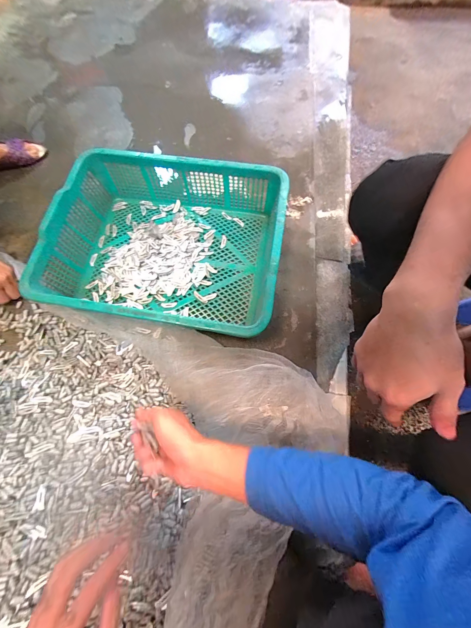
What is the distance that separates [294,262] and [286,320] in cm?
14.6

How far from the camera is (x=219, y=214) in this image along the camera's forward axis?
0.640 m

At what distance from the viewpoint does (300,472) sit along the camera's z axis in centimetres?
25.2

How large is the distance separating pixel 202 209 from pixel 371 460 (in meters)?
0.745

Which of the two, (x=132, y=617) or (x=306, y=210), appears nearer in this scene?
(x=132, y=617)

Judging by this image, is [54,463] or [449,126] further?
[449,126]

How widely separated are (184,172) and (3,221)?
0.498 meters

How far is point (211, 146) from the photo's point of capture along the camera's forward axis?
0.712m

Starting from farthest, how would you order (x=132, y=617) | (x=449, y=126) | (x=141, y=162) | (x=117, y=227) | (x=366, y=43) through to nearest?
(x=366, y=43) > (x=449, y=126) > (x=117, y=227) > (x=141, y=162) > (x=132, y=617)

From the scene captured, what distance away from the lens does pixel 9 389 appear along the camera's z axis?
0.488 metres

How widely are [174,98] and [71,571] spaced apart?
1.111 metres

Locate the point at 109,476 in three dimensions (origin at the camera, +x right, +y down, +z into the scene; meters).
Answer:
(-0.211, 0.272, 0.417)

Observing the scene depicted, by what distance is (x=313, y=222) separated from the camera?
62.3cm

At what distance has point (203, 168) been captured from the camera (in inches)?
21.71

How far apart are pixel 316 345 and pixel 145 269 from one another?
16.67 inches

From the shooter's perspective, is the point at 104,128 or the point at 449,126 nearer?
the point at 104,128

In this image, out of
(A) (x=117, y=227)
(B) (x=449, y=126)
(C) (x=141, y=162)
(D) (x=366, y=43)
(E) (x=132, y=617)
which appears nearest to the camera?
(E) (x=132, y=617)

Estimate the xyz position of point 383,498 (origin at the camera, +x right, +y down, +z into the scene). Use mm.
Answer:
(124, 155, 209)

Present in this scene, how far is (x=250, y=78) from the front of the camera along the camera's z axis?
2.699 ft

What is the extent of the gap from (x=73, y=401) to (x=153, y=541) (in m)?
0.282

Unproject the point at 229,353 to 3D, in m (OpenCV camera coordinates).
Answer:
(-0.012, 0.072, 0.461)

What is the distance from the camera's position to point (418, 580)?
0.486 ft

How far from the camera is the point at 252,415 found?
0.396m
